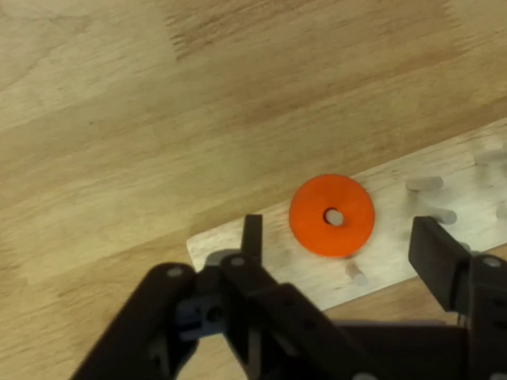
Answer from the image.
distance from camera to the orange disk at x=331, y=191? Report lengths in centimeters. Roughly 18.1 cm.
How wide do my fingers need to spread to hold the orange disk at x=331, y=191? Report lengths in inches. That'd be about 1.6 in.
